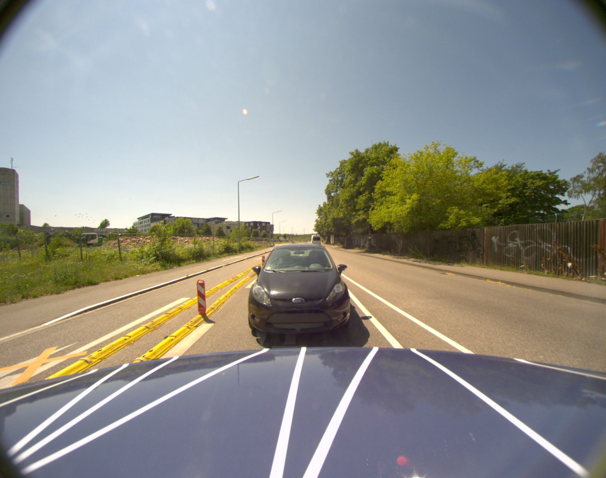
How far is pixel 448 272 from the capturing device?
34.3 feet

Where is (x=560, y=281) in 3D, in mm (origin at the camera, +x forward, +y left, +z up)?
(7597, -9153, -1445)

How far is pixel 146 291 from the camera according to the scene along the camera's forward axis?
280 inches

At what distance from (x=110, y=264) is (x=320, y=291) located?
50.4ft

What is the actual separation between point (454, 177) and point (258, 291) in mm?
17484

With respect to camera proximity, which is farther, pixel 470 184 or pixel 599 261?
pixel 470 184

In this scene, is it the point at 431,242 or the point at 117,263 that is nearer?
the point at 117,263

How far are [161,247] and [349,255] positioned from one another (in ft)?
52.8

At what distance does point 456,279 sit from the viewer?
9216 mm

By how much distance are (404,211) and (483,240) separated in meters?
4.19

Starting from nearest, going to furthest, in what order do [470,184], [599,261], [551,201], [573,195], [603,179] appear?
[599,261] < [470,184] < [551,201] < [603,179] < [573,195]

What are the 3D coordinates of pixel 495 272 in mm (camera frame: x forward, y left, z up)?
(9819, -8818, -1457)

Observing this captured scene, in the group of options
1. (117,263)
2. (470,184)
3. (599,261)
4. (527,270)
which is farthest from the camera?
(470,184)

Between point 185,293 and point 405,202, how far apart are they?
1414 cm

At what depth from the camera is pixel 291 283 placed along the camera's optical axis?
3.62 metres

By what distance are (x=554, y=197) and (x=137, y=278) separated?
70442 mm

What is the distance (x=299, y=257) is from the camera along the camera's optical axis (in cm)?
464

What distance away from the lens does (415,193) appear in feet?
47.0

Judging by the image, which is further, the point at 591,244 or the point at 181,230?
the point at 181,230

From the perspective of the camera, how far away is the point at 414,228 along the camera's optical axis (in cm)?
1658

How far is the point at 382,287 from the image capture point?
7413mm

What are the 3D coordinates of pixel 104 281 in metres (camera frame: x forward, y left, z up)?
(7.97, 7.49, -1.52)

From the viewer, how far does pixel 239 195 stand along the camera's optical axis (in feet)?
79.7
